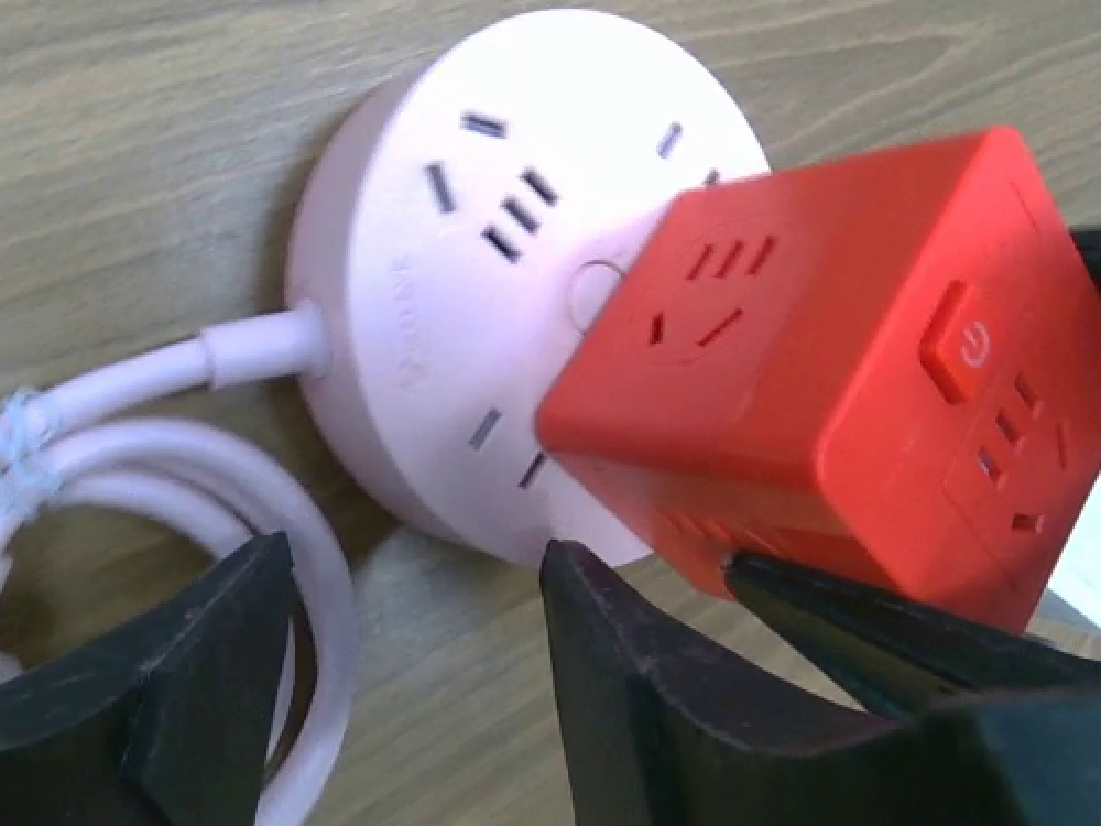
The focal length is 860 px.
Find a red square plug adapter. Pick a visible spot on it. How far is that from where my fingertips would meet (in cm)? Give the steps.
Where the fingertips would meet: at (417, 553), depth ≈ 14.9 cm
Red square plug adapter: at (853, 368), depth ≈ 10.4 cm
Forward = object depth - fingertip depth = 10.4 - 14.9 = -4.5 cm
Right of the fingertips ≈ 5.5 cm
Down from the fingertips ≈ -2.7 cm
Distance = √(forward² + right² + down²) = √((-4.5)² + 5.5² + (-2.7)²) = 7.6 cm
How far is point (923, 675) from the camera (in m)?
0.109
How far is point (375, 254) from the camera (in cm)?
13.4
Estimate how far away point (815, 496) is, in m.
0.103
